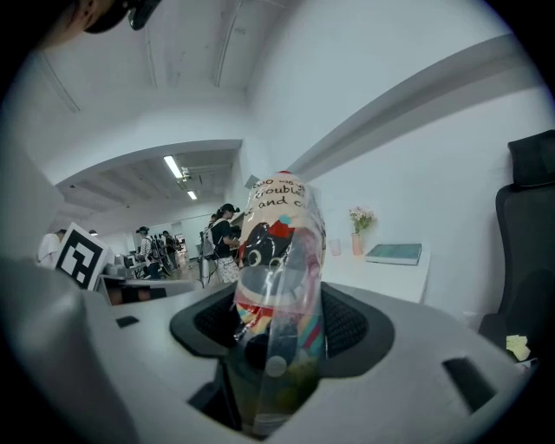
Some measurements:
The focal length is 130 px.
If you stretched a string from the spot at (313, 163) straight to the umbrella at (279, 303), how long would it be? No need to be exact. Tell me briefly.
About 43 inches, straight-line.
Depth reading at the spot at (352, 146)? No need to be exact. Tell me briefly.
Estimated at 26 inches.
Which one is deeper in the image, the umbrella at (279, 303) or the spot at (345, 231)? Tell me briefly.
That would be the spot at (345, 231).
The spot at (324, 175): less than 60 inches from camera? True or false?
True.
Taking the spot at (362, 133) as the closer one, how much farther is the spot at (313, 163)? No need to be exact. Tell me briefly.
16 inches, approximately.
